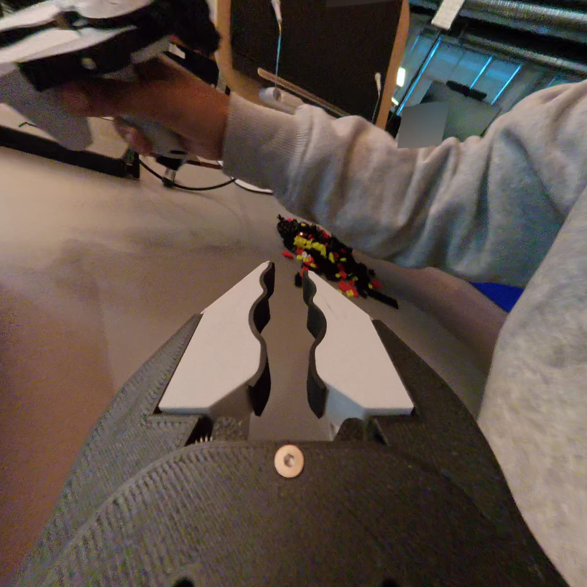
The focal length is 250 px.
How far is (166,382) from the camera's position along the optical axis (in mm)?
70

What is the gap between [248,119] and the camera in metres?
0.225

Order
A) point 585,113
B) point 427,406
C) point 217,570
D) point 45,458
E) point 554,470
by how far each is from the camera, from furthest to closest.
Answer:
point 585,113 > point 554,470 > point 45,458 > point 427,406 > point 217,570

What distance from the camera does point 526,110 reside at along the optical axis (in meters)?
0.211

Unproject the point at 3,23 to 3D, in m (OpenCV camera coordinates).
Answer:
(-0.194, -0.180, 0.165)

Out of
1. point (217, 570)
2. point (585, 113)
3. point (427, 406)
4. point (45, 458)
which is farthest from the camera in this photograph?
point (585, 113)

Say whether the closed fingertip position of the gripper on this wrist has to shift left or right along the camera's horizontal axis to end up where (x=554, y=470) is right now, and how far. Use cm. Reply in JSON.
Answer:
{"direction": "right", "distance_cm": 15.2}

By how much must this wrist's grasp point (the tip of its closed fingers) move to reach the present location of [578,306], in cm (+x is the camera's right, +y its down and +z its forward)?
(19.1, 2.3, 1.2)

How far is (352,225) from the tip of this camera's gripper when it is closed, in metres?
0.148

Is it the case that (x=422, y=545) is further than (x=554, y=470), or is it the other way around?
(x=554, y=470)

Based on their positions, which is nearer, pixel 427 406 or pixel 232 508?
pixel 232 508

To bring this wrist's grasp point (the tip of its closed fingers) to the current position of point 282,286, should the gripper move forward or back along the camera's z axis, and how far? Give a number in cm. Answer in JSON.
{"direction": "forward", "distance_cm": 12.8}

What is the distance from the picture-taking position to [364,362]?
0.251 feet

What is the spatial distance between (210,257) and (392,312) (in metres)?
0.244

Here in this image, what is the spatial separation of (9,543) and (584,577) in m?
0.255

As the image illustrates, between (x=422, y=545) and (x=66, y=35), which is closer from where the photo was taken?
(x=422, y=545)

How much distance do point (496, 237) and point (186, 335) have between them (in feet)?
0.944

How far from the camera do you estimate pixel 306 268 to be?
0.319 m

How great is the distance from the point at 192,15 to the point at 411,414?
0.282 meters

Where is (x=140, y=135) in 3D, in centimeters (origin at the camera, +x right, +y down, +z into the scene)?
(-13.6, -14.1, 22.0)

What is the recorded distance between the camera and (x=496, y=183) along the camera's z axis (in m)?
0.224

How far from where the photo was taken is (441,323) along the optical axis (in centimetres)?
36.6

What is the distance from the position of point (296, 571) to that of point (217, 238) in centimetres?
29.4

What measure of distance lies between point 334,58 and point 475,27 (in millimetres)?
7486

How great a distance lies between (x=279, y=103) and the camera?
339 mm

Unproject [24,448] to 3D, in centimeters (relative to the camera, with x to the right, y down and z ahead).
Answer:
(-12.8, 7.4, 11.8)

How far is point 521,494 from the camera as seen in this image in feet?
0.496
